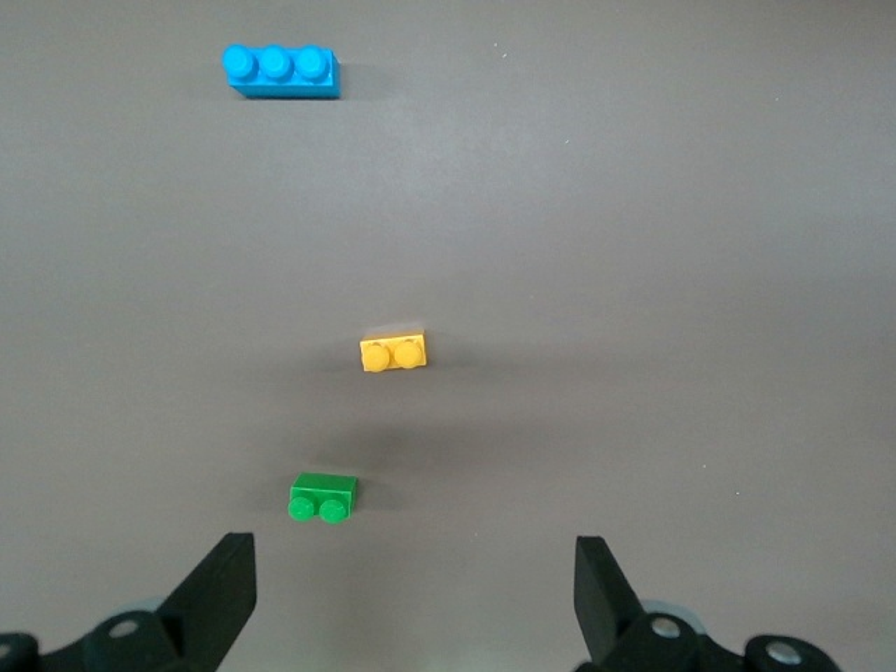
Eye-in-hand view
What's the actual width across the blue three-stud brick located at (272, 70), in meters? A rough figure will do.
Around 0.05 meters.
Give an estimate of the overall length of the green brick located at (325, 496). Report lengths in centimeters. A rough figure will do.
Around 7 centimeters.
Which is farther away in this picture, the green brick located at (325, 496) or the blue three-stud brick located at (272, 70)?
The green brick.
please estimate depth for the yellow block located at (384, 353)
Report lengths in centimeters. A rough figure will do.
Around 53 centimeters.
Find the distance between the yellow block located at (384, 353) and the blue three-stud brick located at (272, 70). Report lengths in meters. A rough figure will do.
Around 0.27 meters.
